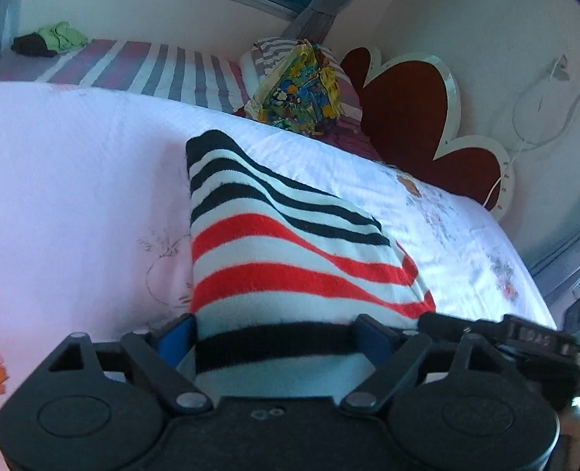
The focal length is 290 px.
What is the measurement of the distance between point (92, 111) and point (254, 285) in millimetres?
276

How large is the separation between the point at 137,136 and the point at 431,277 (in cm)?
38.5

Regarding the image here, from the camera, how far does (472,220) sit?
59.1cm

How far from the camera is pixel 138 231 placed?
17.4cm

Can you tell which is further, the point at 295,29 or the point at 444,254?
the point at 295,29

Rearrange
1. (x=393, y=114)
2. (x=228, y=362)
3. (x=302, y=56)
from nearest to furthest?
(x=228, y=362) < (x=302, y=56) < (x=393, y=114)

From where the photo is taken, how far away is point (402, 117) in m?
1.225

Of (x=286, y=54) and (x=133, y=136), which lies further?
(x=286, y=54)

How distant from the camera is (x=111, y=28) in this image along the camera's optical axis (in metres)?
1.007

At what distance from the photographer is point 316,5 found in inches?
50.13

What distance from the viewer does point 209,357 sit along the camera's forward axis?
117 millimetres

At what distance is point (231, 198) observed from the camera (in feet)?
0.584

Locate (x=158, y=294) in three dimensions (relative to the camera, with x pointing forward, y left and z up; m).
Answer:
(0.154, 0.077, -0.034)

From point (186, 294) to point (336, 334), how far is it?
0.304 feet

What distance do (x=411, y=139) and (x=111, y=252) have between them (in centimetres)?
131.1

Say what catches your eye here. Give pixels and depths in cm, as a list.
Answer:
- colourful pillow (300, 95): 108.0 cm
- white bedspread (72, 188): 16.7 cm
- red heart-shaped headboard (408, 103): 119.8 cm
- small folded garment (285, 254): 15.7 cm

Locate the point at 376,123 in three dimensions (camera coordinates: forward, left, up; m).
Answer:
(1.358, -0.449, 0.581)

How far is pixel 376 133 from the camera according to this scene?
1353 mm
